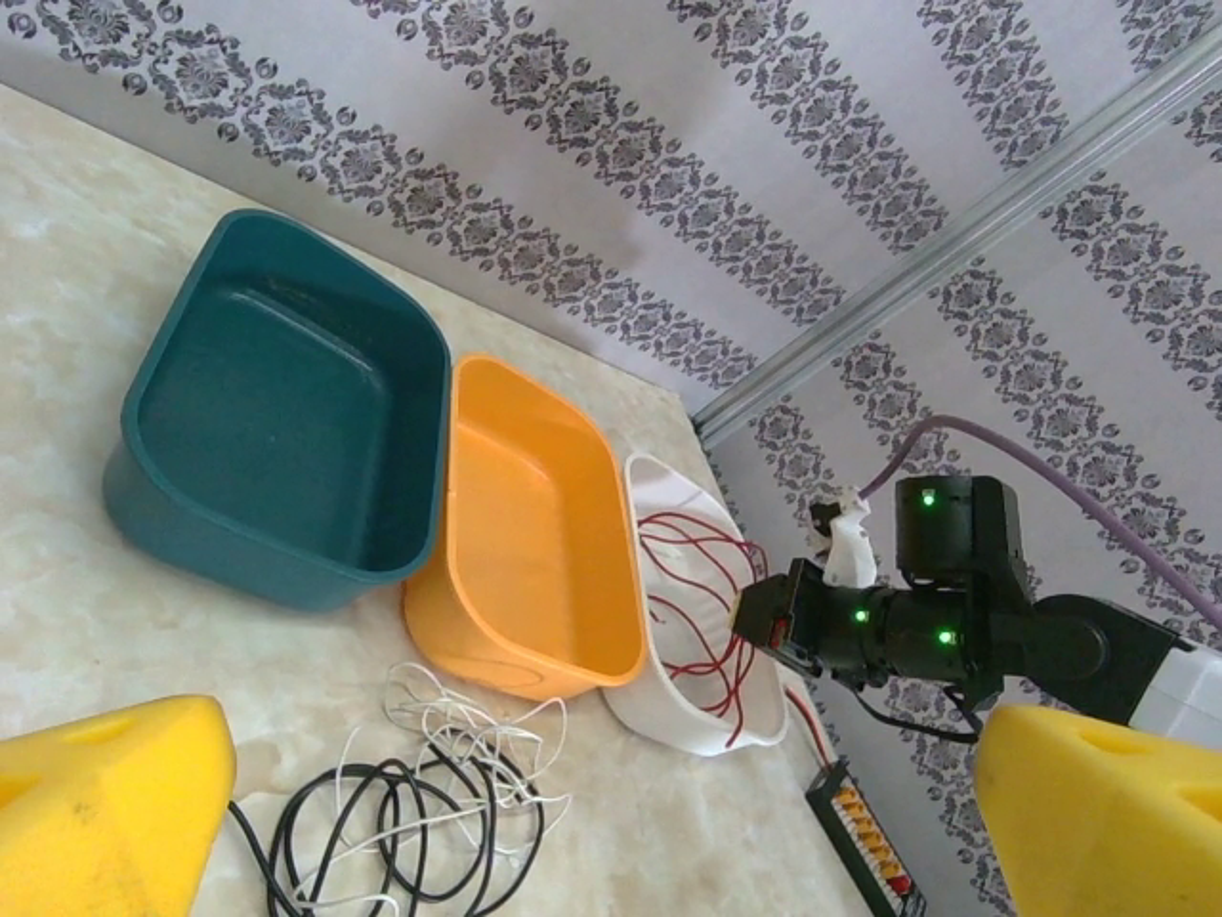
**Question:** For someone being photographed and looking back at this camera, is the teal bin at (277, 463) on their left or right?
**Answer:** Right.

**Question:** If the teal bin at (277, 463) had to be moved to sit on the centre marker, should it go left or right?
**Answer:** Right.

